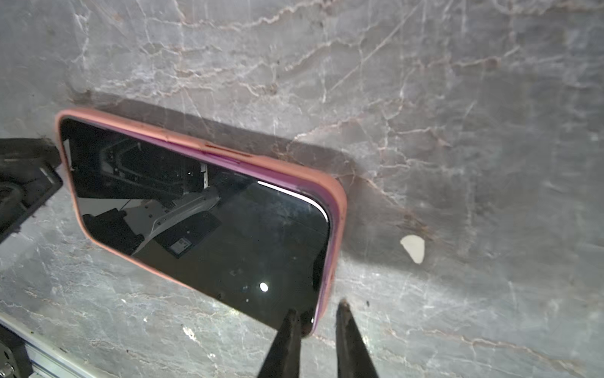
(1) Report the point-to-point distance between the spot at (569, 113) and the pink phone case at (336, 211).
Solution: 3.0 in
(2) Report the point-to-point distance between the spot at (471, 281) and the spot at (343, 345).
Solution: 2.3 in
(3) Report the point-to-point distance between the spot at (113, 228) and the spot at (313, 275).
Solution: 4.7 in
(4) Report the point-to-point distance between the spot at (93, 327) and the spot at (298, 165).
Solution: 9.3 in
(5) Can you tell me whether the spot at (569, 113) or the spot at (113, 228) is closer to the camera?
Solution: the spot at (569, 113)
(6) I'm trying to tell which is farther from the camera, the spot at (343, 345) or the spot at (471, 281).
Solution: the spot at (471, 281)
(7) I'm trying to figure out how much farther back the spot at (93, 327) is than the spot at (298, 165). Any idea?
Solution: 4.6 in
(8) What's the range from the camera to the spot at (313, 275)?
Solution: 4.4 in
